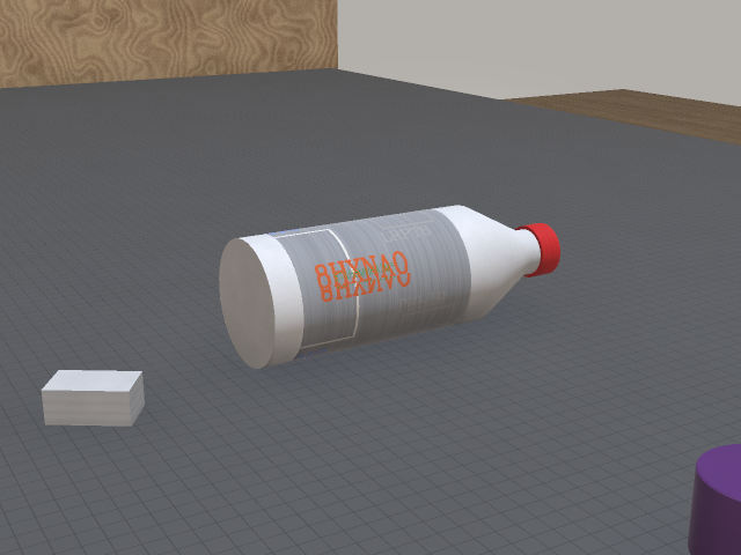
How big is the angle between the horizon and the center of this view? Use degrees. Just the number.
17
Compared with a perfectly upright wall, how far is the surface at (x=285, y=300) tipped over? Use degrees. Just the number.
17
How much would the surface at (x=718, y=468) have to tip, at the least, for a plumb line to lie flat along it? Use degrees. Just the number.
90
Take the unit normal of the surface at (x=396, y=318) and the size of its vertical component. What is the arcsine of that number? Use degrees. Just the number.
20
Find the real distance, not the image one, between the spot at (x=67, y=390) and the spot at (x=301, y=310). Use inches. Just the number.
4.4
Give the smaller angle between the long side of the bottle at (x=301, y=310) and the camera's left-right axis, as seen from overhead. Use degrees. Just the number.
31
